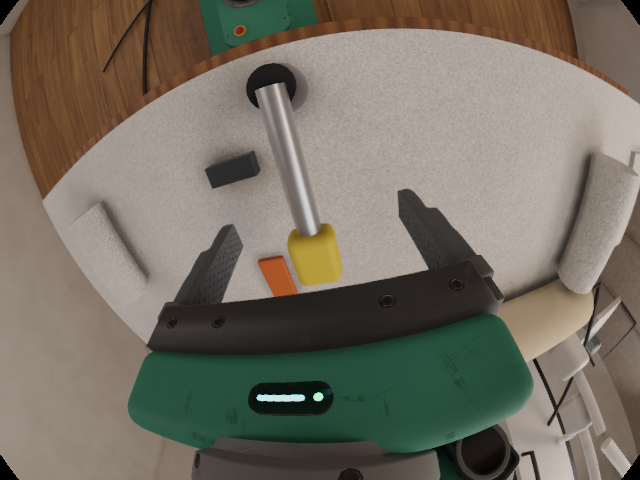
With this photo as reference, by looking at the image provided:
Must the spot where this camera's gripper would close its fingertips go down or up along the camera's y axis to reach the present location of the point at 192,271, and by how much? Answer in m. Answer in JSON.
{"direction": "down", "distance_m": 0.031}

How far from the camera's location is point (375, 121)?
0.34 metres

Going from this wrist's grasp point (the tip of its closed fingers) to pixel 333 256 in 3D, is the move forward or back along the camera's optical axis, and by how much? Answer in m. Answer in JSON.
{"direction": "forward", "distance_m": 0.166}

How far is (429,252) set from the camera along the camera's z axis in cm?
10.0

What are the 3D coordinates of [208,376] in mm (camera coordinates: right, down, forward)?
(-29, 35, 48)

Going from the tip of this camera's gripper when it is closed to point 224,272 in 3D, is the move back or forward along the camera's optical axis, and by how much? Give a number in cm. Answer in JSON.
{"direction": "back", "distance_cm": 2.5}

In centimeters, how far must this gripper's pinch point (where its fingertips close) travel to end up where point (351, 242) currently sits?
33.6

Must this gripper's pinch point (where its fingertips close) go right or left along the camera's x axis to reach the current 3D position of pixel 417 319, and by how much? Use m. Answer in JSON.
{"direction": "right", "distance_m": 0.027}

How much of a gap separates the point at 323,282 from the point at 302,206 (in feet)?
0.41

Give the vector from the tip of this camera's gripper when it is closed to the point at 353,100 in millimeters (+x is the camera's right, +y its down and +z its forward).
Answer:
(57, -210, 172)

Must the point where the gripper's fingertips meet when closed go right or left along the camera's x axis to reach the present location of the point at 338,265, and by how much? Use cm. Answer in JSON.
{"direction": "right", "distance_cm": 3.0}

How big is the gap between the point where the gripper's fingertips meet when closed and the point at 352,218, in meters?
0.30

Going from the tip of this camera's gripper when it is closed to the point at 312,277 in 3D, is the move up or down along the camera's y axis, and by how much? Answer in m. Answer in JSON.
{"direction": "down", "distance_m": 0.069}

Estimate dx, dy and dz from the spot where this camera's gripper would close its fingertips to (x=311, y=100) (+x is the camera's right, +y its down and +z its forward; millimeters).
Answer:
(-10, -209, 172)

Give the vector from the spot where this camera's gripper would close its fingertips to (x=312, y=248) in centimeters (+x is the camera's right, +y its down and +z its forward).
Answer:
(-0.7, 2.5, 15.6)

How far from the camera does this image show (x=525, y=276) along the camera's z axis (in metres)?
0.57

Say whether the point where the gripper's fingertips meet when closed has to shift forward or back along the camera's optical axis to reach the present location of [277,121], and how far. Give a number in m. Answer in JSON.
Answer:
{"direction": "forward", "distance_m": 0.075}

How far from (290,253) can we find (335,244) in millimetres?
63

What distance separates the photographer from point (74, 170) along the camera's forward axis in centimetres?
34.3

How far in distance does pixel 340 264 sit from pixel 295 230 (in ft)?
0.27
